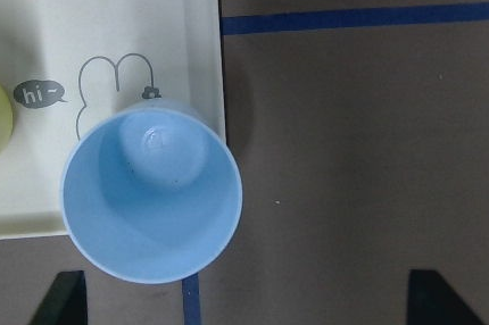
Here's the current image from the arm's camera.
- Would moving the gripper 9 inches in its pointing direction leave it still before the blue cup located at [151, 183]? True or false?
- False
- What lateral correction lines the TCP up with the blue cup located at [151, 183] (inches)? Answer in a sentence.
- That's 1.9 inches to the left.
